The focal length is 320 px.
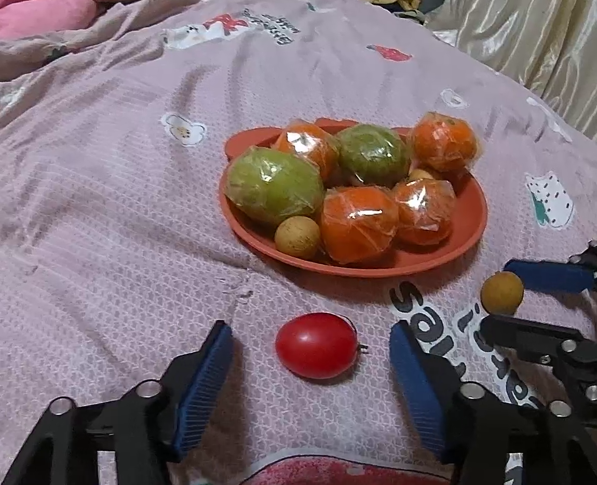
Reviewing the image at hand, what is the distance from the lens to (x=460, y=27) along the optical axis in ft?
3.56

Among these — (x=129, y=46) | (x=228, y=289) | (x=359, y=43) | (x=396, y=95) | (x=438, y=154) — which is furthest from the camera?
(x=359, y=43)

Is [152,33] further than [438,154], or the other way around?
[152,33]

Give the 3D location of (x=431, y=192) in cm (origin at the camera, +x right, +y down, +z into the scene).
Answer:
(7.0, -2.7, 15.7)

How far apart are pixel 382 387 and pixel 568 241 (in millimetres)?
189

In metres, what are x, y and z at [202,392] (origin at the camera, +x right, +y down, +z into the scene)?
(-0.028, 0.043, 0.082)

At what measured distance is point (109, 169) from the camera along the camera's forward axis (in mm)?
175

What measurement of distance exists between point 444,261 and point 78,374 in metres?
0.17

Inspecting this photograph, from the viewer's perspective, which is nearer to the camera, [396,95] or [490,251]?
[490,251]

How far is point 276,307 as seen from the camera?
14.3 cm

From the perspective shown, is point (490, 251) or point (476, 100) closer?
point (490, 251)

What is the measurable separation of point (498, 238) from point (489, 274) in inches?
1.23

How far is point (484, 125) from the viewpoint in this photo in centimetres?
26.6

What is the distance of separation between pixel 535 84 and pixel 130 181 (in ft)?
5.44

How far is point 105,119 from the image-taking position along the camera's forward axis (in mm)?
209

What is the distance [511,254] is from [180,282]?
0.641 feet

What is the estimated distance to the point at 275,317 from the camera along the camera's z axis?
0.460ft

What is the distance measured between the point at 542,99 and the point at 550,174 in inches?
55.80

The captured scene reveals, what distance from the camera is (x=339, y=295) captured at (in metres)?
0.15

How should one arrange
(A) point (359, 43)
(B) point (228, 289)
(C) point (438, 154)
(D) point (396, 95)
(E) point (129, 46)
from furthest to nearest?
(A) point (359, 43)
(E) point (129, 46)
(D) point (396, 95)
(C) point (438, 154)
(B) point (228, 289)

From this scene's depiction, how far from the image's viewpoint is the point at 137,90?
227mm

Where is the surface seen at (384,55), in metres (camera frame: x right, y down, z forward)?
(0.109, -0.243, 0.352)

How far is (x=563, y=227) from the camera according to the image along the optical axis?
0.615ft
